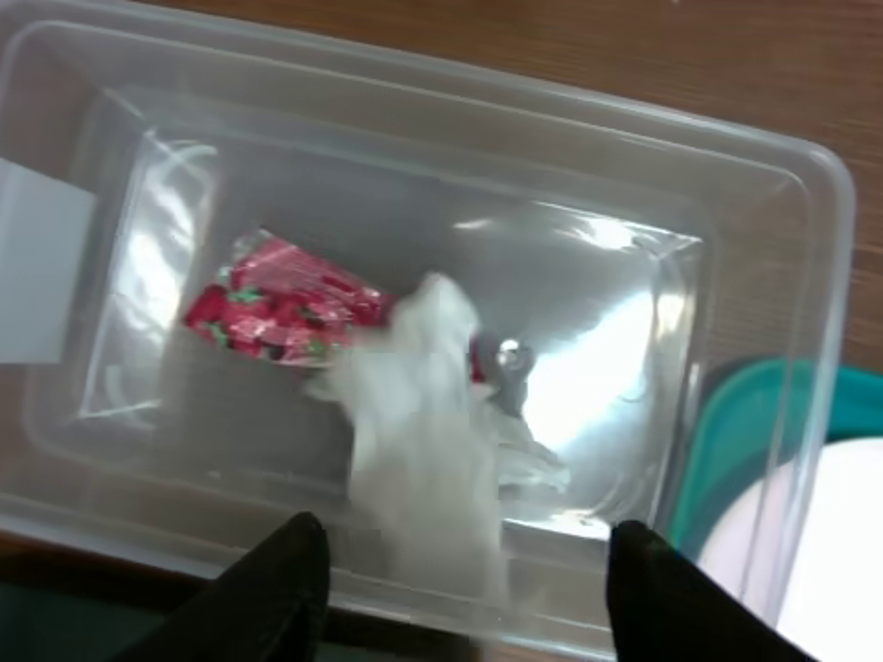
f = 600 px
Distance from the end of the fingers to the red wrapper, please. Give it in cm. Around 18.2 centimetres, I'd say.
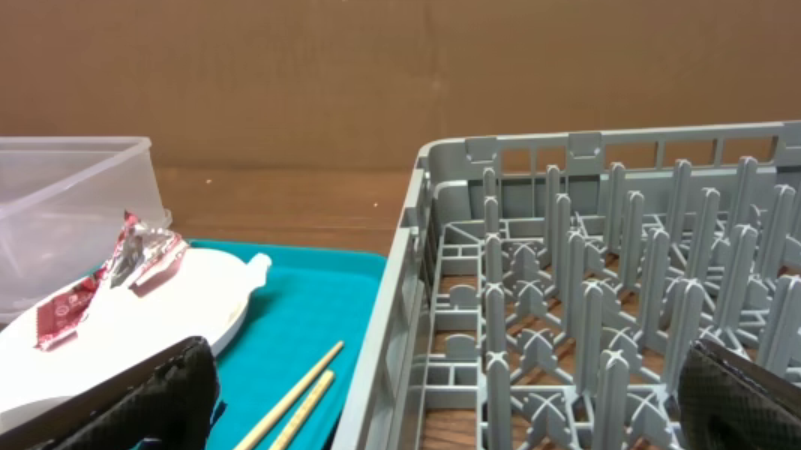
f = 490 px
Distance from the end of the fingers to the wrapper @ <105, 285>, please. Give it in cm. Around 42.1 centimetres, I'd say.
